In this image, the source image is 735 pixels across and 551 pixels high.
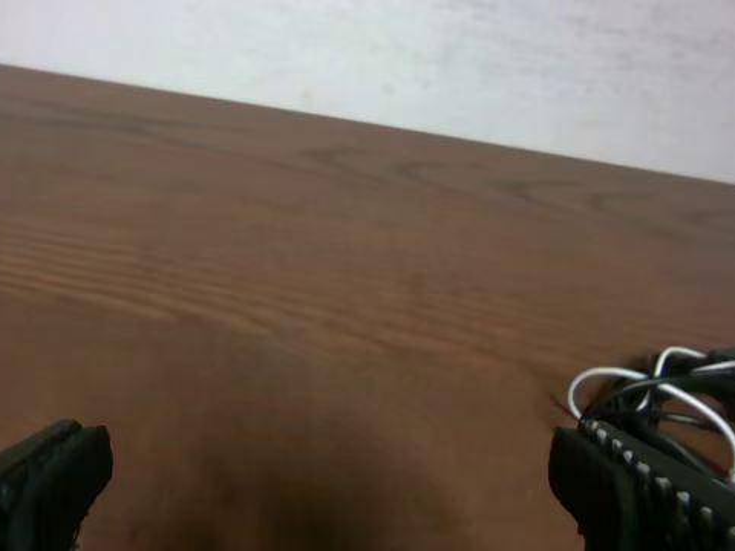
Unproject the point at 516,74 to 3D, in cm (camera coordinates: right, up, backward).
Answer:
(16.1, 21.9, -55.1)

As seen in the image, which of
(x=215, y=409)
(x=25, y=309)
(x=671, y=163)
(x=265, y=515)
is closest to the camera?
(x=265, y=515)

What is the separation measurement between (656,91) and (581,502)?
0.601 metres

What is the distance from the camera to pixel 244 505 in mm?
227

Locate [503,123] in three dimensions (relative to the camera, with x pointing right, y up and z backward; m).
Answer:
(0.155, 0.176, -0.586)

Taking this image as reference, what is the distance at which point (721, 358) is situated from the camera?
328 millimetres

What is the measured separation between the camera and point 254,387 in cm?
27.8

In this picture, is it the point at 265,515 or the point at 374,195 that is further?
the point at 374,195

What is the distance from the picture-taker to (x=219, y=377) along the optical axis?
27.8cm

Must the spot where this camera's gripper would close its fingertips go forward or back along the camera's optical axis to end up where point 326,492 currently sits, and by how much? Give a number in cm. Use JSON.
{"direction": "forward", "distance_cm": 14.6}

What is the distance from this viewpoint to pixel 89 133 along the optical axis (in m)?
0.457

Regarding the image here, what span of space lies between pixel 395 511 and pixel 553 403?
12.7 cm

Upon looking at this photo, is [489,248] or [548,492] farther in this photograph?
[489,248]

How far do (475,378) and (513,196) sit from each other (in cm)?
25.1

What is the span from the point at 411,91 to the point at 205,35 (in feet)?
0.760

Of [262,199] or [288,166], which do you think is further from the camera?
[288,166]

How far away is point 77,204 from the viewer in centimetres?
37.3

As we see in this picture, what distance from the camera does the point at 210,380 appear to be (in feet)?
0.906

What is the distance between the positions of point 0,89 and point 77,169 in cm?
19.3

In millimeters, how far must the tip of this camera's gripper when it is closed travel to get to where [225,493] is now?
163

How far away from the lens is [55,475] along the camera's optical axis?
74mm

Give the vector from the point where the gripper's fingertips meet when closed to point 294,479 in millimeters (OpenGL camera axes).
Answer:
(-28, -67, -147)

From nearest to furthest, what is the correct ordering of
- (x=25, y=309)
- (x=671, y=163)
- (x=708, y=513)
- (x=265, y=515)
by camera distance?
1. (x=708, y=513)
2. (x=265, y=515)
3. (x=25, y=309)
4. (x=671, y=163)

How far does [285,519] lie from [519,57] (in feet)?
1.663

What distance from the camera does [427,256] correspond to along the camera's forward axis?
0.405 metres

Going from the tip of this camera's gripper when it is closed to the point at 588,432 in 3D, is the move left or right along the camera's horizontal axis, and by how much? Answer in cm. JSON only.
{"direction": "right", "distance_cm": 4.6}

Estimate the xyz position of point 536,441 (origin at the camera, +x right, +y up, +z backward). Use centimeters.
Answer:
(9.5, -9.4, -28.8)
